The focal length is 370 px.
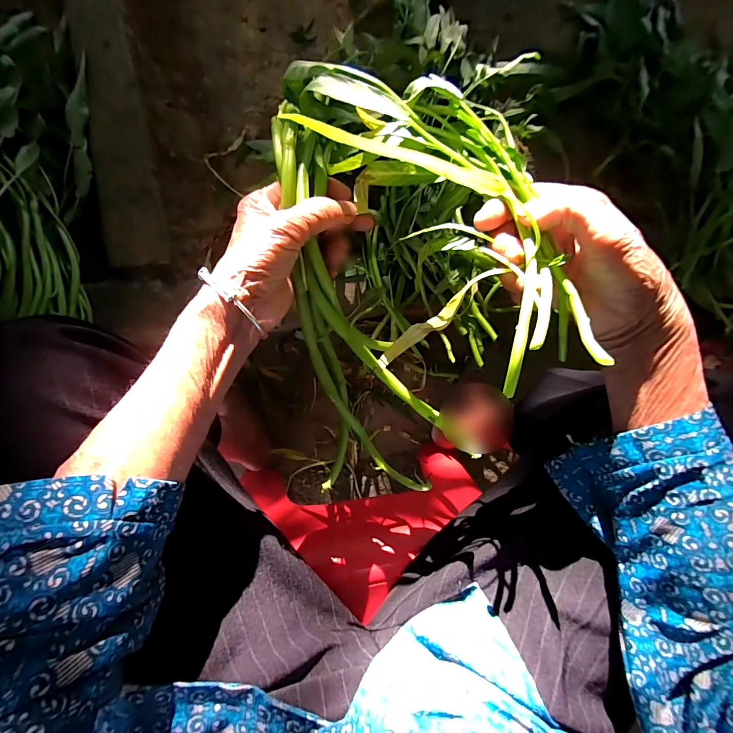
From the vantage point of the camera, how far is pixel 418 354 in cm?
69.2

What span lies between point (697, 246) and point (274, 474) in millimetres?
819

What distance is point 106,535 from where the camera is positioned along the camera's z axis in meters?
0.185

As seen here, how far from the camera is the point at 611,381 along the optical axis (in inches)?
10.02

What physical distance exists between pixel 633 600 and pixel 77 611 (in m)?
0.334

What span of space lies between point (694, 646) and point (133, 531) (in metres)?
0.339

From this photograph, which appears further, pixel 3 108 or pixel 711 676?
pixel 3 108

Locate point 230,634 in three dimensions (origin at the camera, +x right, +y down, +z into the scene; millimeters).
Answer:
(-98, 193, 264)

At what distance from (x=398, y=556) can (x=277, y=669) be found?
0.152 metres

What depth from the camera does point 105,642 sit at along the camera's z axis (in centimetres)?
18.5

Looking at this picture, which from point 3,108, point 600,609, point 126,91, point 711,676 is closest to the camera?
point 711,676

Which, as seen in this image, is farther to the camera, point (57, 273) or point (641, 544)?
point (57, 273)

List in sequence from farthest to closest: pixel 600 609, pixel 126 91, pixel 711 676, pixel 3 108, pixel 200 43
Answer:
pixel 200 43 → pixel 126 91 → pixel 3 108 → pixel 600 609 → pixel 711 676

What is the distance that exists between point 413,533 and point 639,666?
19.9cm

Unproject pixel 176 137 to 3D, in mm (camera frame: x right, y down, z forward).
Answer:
(-287, -347, 553)

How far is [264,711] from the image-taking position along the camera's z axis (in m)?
0.230

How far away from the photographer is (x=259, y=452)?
63.4 centimetres

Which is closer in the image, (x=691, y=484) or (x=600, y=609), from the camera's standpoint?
(x=691, y=484)

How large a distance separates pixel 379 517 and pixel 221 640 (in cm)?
20.1

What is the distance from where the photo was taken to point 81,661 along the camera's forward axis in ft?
0.569

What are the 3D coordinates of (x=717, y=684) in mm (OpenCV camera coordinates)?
(199, 180, 207)

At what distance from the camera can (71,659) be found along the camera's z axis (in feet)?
0.564

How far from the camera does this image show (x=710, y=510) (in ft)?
0.726
